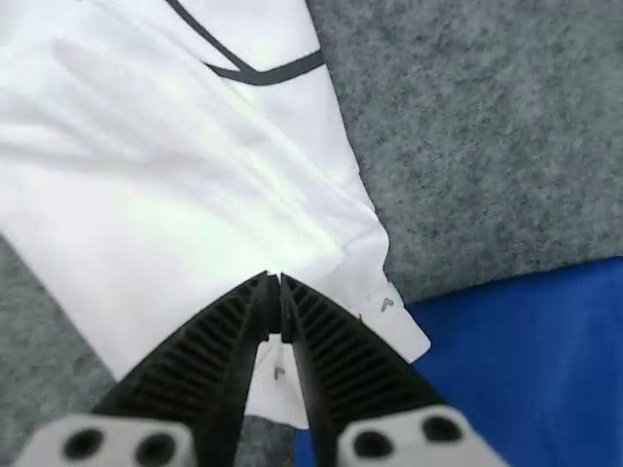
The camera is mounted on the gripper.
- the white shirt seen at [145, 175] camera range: 13.5cm
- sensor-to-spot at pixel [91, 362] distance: 17.3cm
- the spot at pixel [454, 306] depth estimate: 17.5cm
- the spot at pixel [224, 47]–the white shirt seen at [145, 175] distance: 4.5cm
